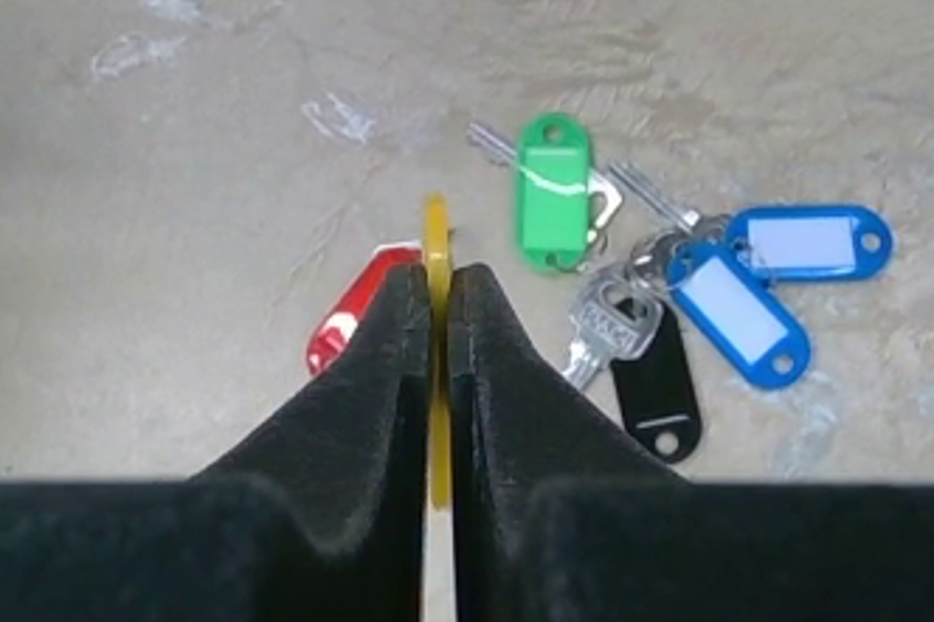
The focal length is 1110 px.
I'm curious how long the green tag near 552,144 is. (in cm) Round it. Somewhere around 5 centimeters.
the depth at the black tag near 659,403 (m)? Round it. It's 0.32 meters away.
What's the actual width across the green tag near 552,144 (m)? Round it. Best guess: 0.02 meters.
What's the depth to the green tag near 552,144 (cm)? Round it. It's 34 centimeters away.
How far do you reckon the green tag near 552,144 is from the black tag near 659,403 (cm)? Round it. About 8 centimeters apart.
